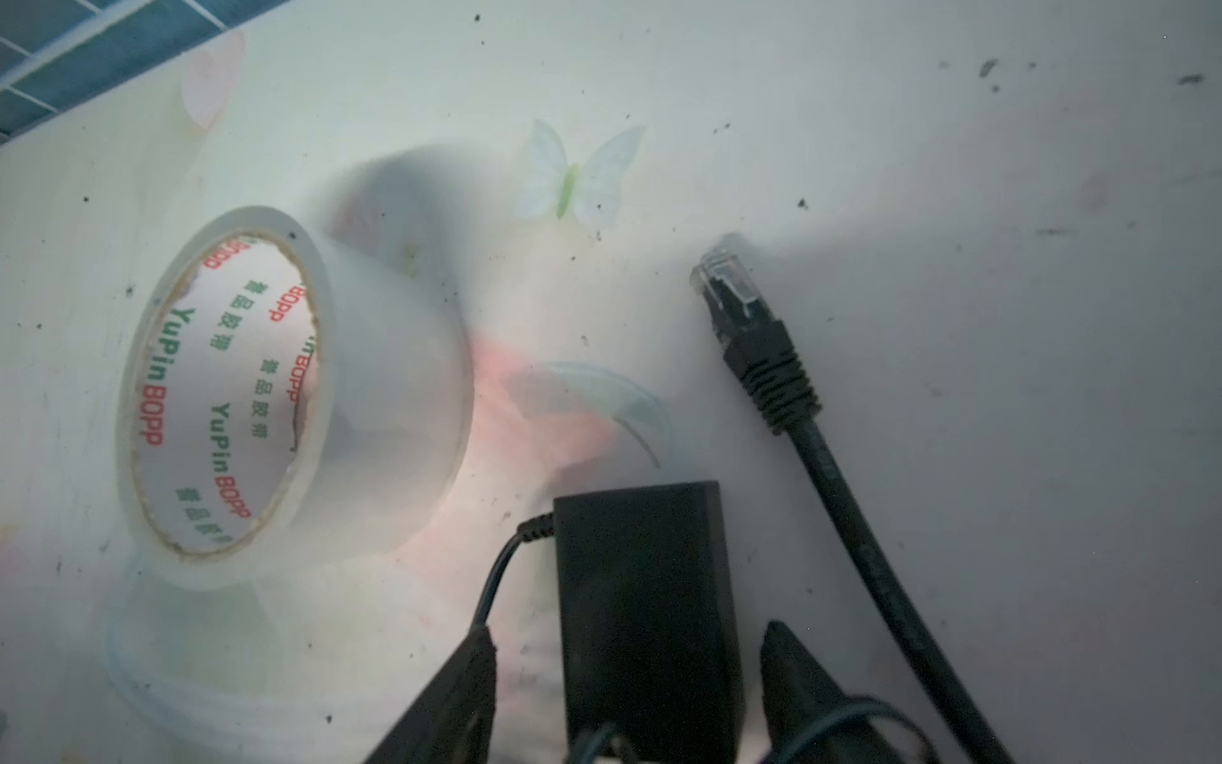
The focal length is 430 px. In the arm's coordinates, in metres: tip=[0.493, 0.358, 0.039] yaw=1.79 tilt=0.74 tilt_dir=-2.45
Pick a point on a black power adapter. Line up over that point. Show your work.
Black power adapter: pixel (646, 600)
Spot straight below the gripper: (617, 646)
Gap right in the picture ≈ 0.009 m
Gap up in the picture ≈ 0.011 m
Picture right, in the arm's axes = (cos(yaw), sin(yaw)) = (cos(1.79), sin(1.79)) = (-0.217, 0.976)
Picture up, in the arm's axes = (-sin(yaw), cos(yaw)) = (-0.976, -0.217)
Move = gap right × picture right + gap up × picture up = 0.009 × (-0.217, 0.976) + 0.011 × (-0.976, -0.217) = (-0.013, 0.006) m
Goal = tip + move = (0.493, 0.358) + (-0.013, 0.006) = (0.480, 0.364) m
Length of the move = √((-0.013)² + 0.006²) = 0.014 m
Lined up to begin with (within 0.02 m)? 0.014 < 0.02, so yes
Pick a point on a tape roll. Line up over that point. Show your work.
Tape roll: pixel (299, 388)
Spot straight below the gripper: (617, 646)
Gap right in the picture ≈ -0.135 m
Gap up in the picture ≈ 0.067 m
Picture right, in the arm's axes = (cos(yaw), sin(yaw)) = (cos(1.79), sin(1.79)) = (-0.217, 0.976)
Picture up, in the arm's axes = (-sin(yaw), cos(yaw)) = (-0.976, -0.217)
Move = gap right × picture right + gap up × picture up = -0.135 × (-0.217, 0.976) + 0.067 × (-0.976, -0.217) = (-0.036, -0.146) m
Goal = tip + move = (0.493, 0.358) + (-0.036, -0.146) = (0.457, 0.212) m
Length of the move = √((-0.036)² + (-0.146)²) = 0.150 m
Lined up to begin with (within 0.02 m)? 0.150 ≥ 0.02, so no
